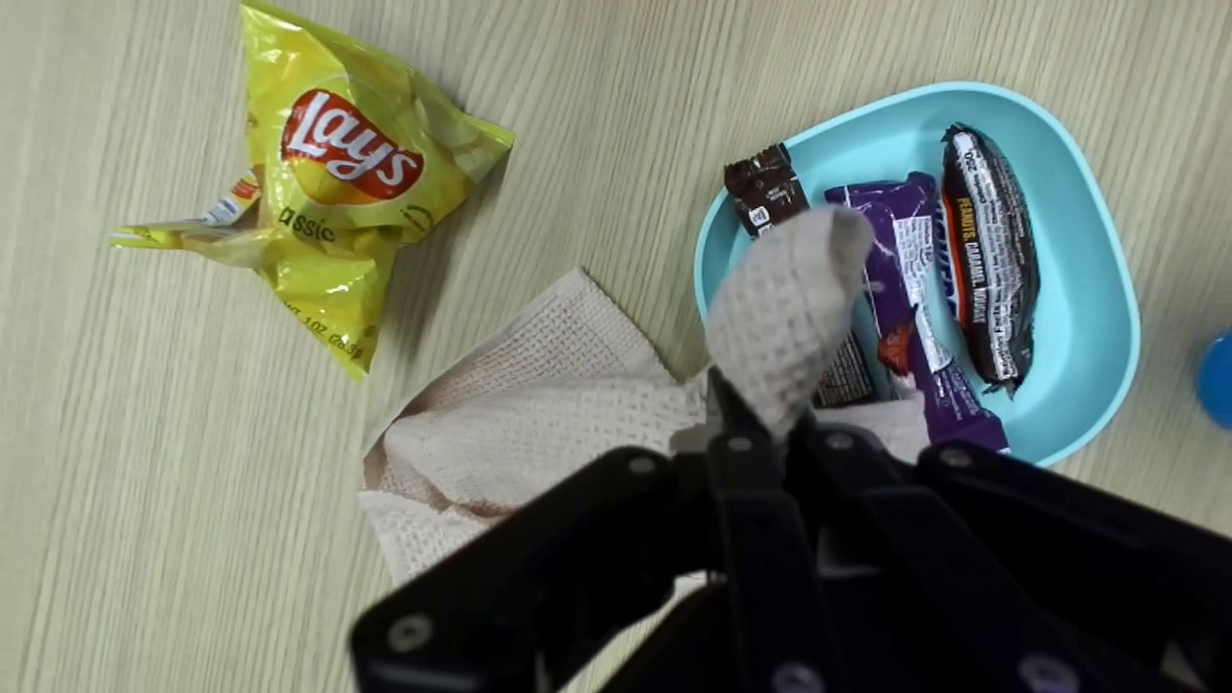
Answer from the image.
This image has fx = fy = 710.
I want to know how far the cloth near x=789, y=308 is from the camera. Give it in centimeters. About 14.8 centimeters.
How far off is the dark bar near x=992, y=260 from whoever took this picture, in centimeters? About 32.8 centimeters.
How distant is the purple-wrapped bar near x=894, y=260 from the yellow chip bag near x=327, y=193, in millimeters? About 254 millimeters.
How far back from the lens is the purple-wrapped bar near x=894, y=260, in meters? About 0.326 meters.
